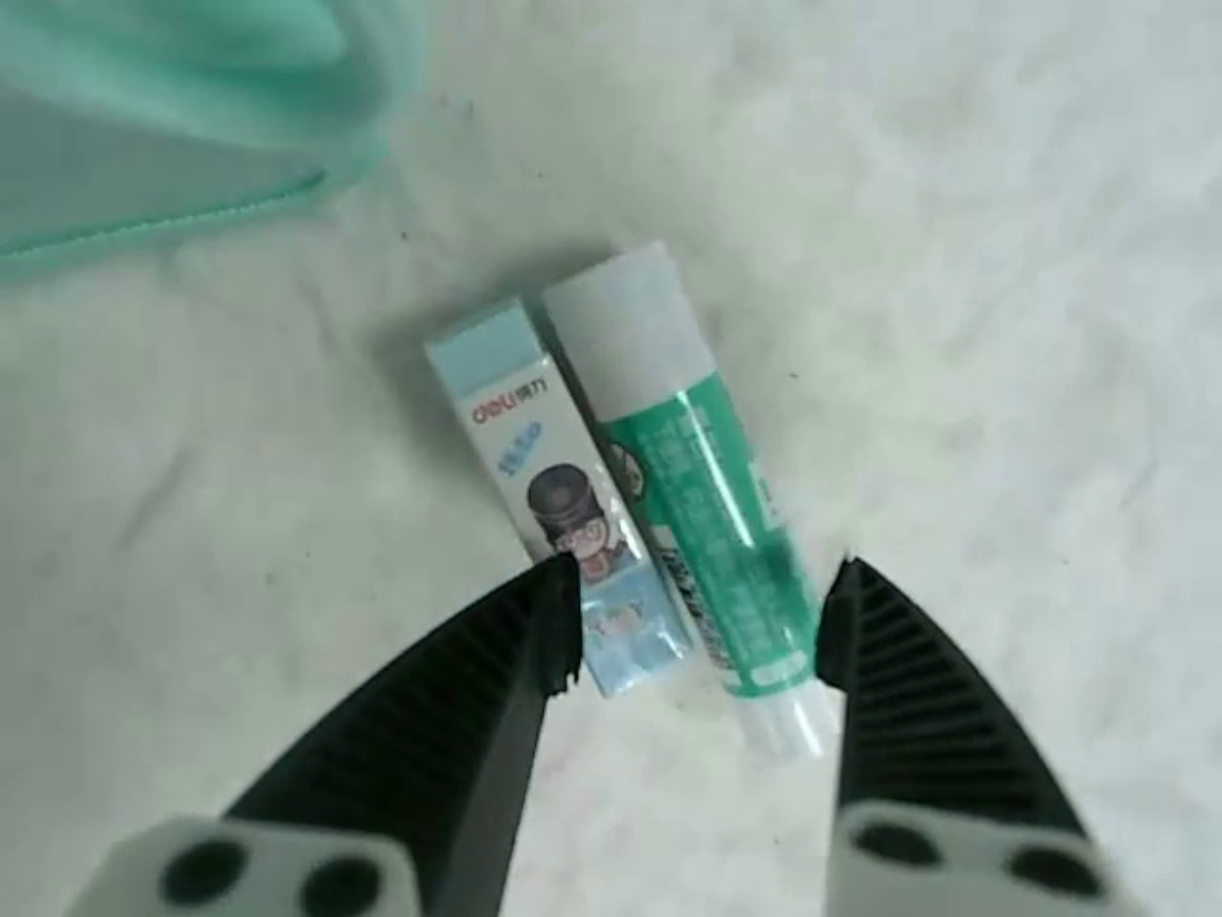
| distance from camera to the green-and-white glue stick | 140 mm |
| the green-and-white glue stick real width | 21 mm |
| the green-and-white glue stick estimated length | 95 mm |
